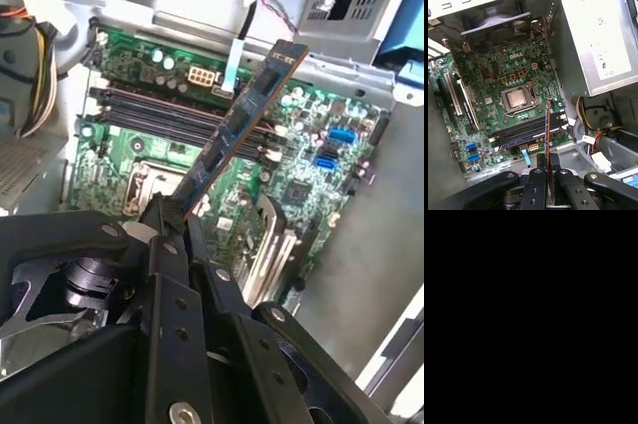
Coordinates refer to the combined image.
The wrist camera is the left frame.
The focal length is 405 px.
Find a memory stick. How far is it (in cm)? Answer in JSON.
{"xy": [244, 116], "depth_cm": 14.3}
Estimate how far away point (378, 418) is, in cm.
8.8
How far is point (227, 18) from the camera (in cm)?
31.3
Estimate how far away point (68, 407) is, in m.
0.06
